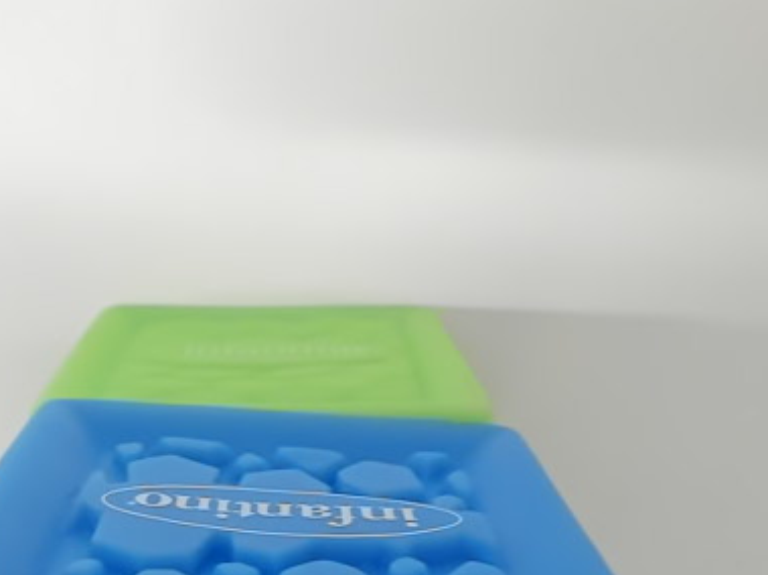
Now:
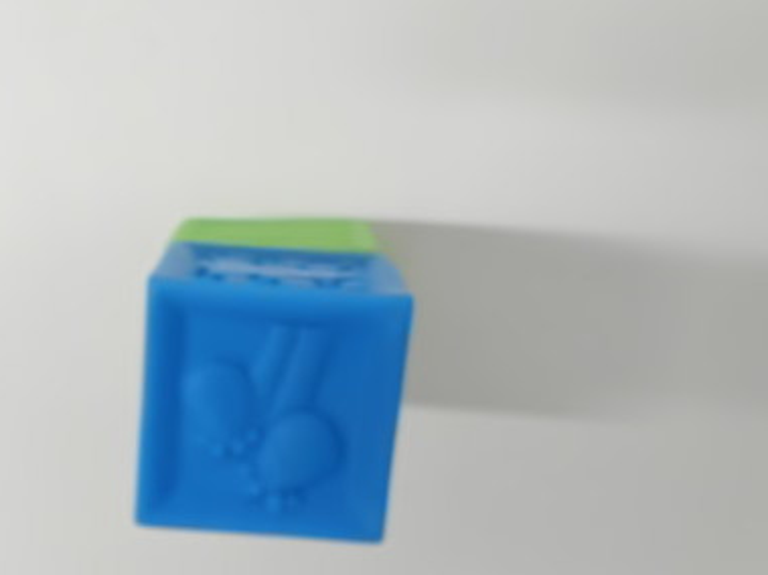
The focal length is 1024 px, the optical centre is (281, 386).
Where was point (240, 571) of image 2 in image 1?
out of view
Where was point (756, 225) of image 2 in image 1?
out of view
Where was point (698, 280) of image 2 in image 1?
out of view
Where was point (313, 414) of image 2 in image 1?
out of view
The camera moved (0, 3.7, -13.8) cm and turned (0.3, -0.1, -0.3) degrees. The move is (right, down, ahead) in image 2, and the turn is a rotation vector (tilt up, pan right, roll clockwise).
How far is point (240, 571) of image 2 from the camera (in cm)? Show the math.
In image 1: out of view, so can't triangulate
Estimated depth: about 33.1 cm
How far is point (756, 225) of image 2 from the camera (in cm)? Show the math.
In image 1: out of view, so can't triangulate
Estimated depth: about 29.9 cm
